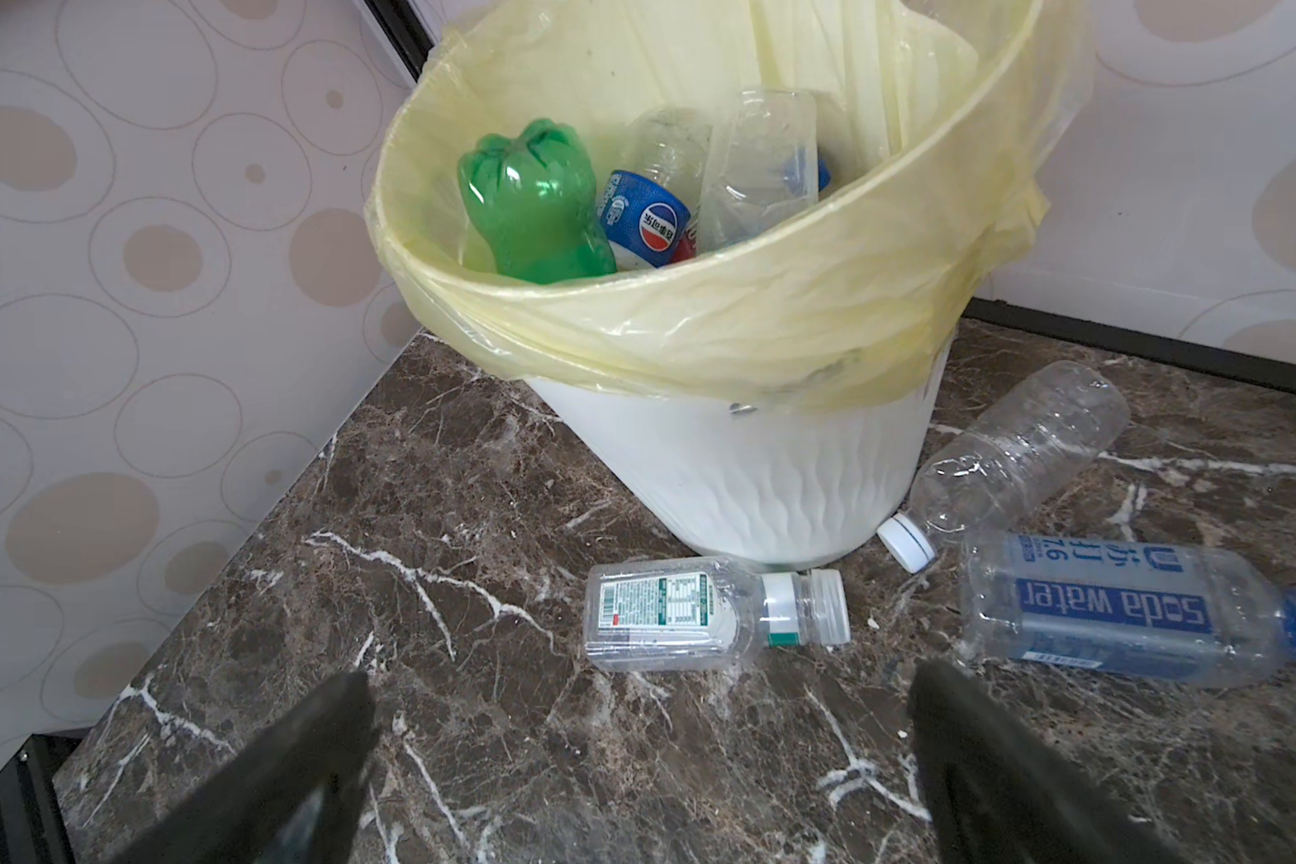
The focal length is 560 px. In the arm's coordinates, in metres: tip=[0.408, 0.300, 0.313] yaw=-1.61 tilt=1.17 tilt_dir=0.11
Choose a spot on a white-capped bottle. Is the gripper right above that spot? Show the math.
White-capped bottle: at (695, 613)
Going straight down, the gripper lands at: (809, 802)
Offset right in the picture ≈ -0.044 m
Offset up in the picture ≈ 0.085 m
Picture right, in the arm's axes = (cos(yaw), sin(yaw)) = (cos(-1.61), sin(-1.61)) = (-0.039, -0.999)
Picture up, in the arm's axes = (-sin(yaw), cos(yaw)) = (0.999, -0.039)
Move = offset right × picture right + offset up × picture up = -0.044 × (-0.039, -0.999) + 0.085 × (0.999, -0.039) = (0.087, 0.041) m
Goal = tip + move = (0.408, 0.300) + (0.087, 0.041) = (0.495, 0.341) m
Distance to move = √(0.087² + 0.041²) = 0.096 m
Lined up (within 0.02 m)? 0.096 ≥ 0.02, so no
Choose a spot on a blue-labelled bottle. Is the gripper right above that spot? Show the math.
Blue-labelled bottle: at (1141, 609)
Going straight down, the gripper lands at: (809, 802)
Offset right in the picture ≈ 0.176 m
Offset up in the picture ≈ 0.063 m
Picture right, in the arm's axes = (cos(yaw), sin(yaw)) = (cos(-1.61), sin(-1.61)) = (-0.039, -0.999)
Picture up, in the arm's axes = (-sin(yaw), cos(yaw)) = (0.999, -0.039)
Move = offset right × picture right + offset up × picture up = 0.176 × (-0.039, -0.999) + 0.063 × (0.999, -0.039) = (0.056, -0.178) m
Goal = tip + move = (0.408, 0.300) + (0.056, -0.178) = (0.464, 0.122) m
Distance to move = √(0.056² + (-0.178)²) = 0.187 m
Lined up (within 0.02 m)? 0.187 ≥ 0.02, so no
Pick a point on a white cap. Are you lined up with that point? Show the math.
White cap: at (904, 537)
Going straight down, the gripper lands at: (809, 802)
Offset right in the picture ≈ 0.085 m
Offset up in the picture ≈ 0.121 m
Picture right, in the arm's axes = (cos(yaw), sin(yaw)) = (cos(-1.61), sin(-1.61)) = (-0.039, -0.999)
Picture up, in the arm's axes = (-sin(yaw), cos(yaw)) = (0.999, -0.039)
Move = offset right × picture right + offset up × picture up = 0.085 × (-0.039, -0.999) + 0.121 × (0.999, -0.039) = (0.118, -0.090) m
Goal = tip + move = (0.408, 0.300) + (0.118, -0.090) = (0.526, 0.210) m
Distance to move = √(0.118² + (-0.090)²) = 0.148 m
Lined up (within 0.02 m)? 0.148 ≥ 0.02, so no
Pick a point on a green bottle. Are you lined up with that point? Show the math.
Green bottle: at (524, 179)
Going straight down, the gripper lands at: (809, 802)
Offset right in the picture ≈ -0.063 m
Offset up in the picture ≈ 0.215 m
Picture right, in the arm's axes = (cos(yaw), sin(yaw)) = (cos(-1.61), sin(-1.61)) = (-0.039, -0.999)
Picture up, in the arm's axes = (-sin(yaw), cos(yaw)) = (0.999, -0.039)
Move = offset right × picture right + offset up × picture up = -0.063 × (-0.039, -0.999) + 0.215 × (0.999, -0.039) = (0.217, 0.055) m
Goal = tip + move = (0.408, 0.300) + (0.217, 0.055) = (0.625, 0.355) m
Distance to move = √(0.217² + 0.055²) = 0.224 m
Lined up (within 0.02 m)? 0.224 ≥ 0.02, so no
